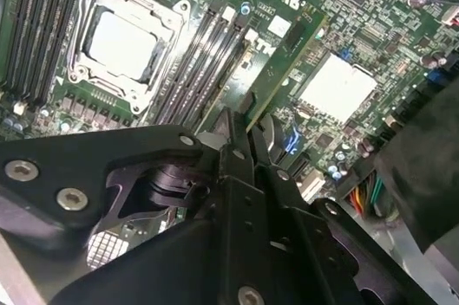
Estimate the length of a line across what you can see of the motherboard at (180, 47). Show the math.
True span ≈ 32.1 cm
Edge pixels: (3, 16), (415, 88)
Span in pixels = sqrt((415 - 3)^2 + (88 - 16)^2) = 418 px
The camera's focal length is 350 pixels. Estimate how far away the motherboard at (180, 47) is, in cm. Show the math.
Distance = focal length * true span / span in pixels = 350 * 32.1 / 418 = 26.9 cm
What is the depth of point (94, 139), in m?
0.094
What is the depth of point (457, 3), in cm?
20.2
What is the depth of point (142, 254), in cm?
7.3
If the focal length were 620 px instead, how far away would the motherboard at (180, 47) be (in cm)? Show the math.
Distance = focal length * true span / span in pixels = 620 * 32.1 / 418 = 47.6 cm
